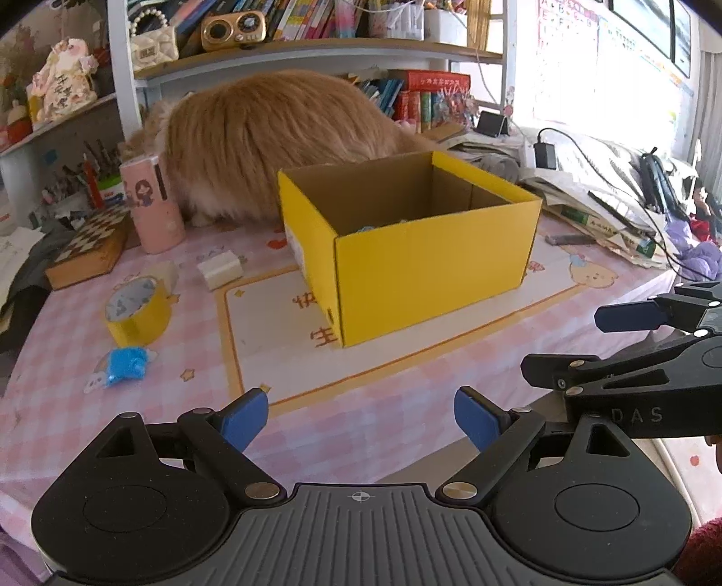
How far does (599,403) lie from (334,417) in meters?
0.210

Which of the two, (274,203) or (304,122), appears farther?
(274,203)

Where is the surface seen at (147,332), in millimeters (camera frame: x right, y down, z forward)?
(-242, 23, 324)

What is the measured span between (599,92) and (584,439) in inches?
77.78

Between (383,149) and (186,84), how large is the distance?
67.2 cm

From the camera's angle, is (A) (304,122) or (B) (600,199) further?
(B) (600,199)

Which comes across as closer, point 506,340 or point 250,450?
point 250,450

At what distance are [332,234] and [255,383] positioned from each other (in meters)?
0.151

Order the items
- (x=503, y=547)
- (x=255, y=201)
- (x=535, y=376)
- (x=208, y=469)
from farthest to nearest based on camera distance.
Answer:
(x=255, y=201), (x=535, y=376), (x=208, y=469), (x=503, y=547)

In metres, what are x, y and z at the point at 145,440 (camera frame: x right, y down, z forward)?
(-0.057, 0.034, 0.071)

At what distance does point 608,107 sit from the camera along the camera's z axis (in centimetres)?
121.6

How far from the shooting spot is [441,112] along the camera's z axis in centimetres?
76.2

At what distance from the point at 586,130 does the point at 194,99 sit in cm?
175.4

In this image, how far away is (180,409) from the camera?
0.267m

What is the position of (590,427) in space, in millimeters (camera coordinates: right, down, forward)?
(64, 32, 75)

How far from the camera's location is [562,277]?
413 mm

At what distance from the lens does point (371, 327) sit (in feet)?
1.056

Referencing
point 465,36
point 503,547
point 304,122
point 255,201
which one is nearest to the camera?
point 503,547

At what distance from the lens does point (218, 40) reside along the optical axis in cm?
47.2

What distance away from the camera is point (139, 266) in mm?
466

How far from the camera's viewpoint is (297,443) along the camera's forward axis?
0.267m

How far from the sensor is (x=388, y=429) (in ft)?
0.991

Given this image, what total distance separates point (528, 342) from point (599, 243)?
33.9cm
